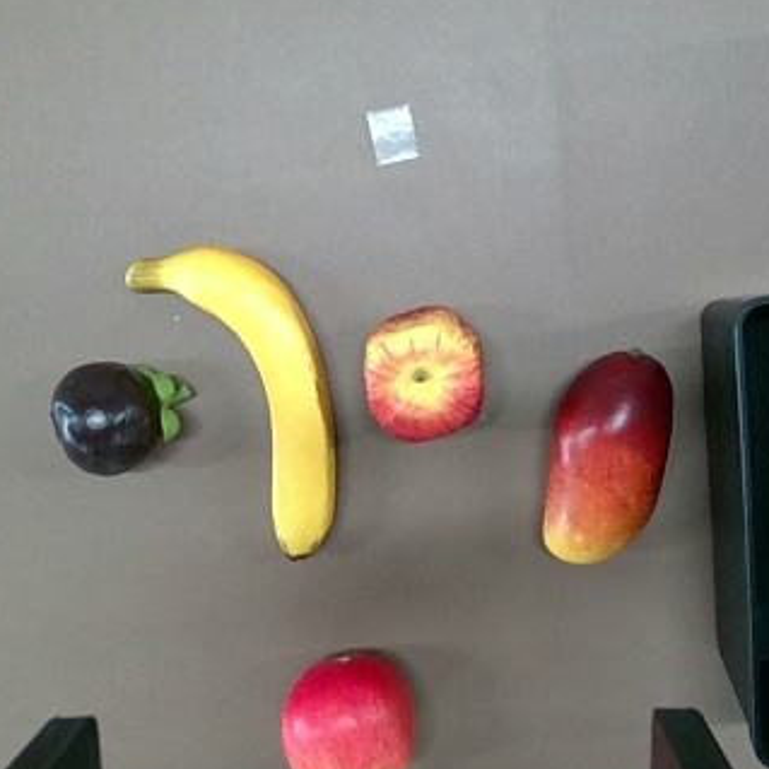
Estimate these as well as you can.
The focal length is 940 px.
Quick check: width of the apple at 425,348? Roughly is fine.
About 61 millimetres
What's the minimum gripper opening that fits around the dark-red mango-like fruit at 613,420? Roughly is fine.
About 60 millimetres
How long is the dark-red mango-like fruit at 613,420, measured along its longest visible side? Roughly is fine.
About 114 millimetres
